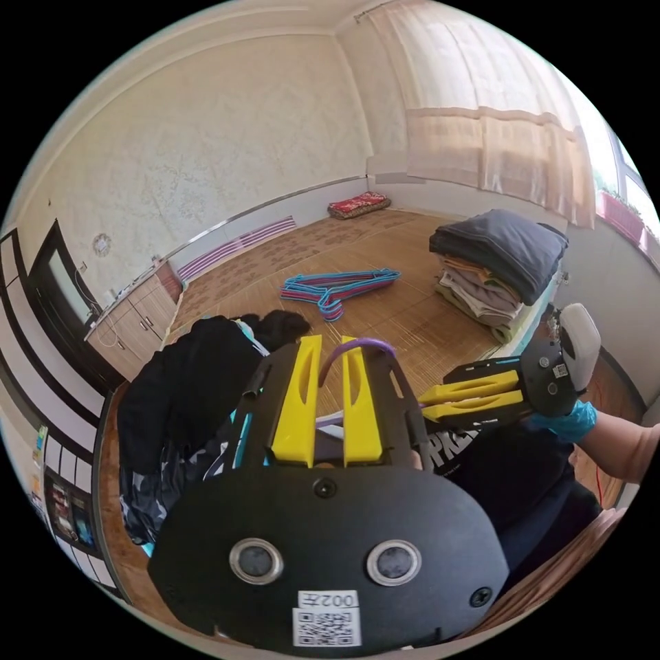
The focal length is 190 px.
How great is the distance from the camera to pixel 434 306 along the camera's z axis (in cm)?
57.3

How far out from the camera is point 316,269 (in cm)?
96.9

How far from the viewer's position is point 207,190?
1252 millimetres

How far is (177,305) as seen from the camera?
127.4cm

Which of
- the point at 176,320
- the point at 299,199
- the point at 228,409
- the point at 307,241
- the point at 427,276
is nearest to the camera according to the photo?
the point at 228,409

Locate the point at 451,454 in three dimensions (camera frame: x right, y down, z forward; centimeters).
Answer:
(20.8, 21.1, 26.4)

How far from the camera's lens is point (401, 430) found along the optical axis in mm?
67

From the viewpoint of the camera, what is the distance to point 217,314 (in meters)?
0.913

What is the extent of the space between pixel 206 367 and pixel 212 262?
1656mm

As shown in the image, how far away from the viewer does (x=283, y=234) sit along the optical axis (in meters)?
1.782

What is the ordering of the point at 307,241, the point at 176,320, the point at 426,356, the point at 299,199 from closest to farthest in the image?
1. the point at 426,356
2. the point at 176,320
3. the point at 307,241
4. the point at 299,199

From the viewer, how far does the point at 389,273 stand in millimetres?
667

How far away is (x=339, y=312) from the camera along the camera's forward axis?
624 mm

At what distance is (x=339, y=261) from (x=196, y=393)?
868mm

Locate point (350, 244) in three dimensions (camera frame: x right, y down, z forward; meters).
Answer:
(0.107, -0.563, 1.132)

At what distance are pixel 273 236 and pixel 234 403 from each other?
6.068 feet

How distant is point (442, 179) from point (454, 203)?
0.748 ft

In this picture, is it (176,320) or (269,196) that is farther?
(269,196)

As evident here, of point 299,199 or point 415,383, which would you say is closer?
point 415,383

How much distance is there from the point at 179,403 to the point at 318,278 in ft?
2.102

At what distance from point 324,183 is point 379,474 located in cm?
233.0

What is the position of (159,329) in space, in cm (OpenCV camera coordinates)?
(-157.9, -4.6, 134.4)

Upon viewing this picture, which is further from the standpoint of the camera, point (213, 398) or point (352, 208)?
point (352, 208)
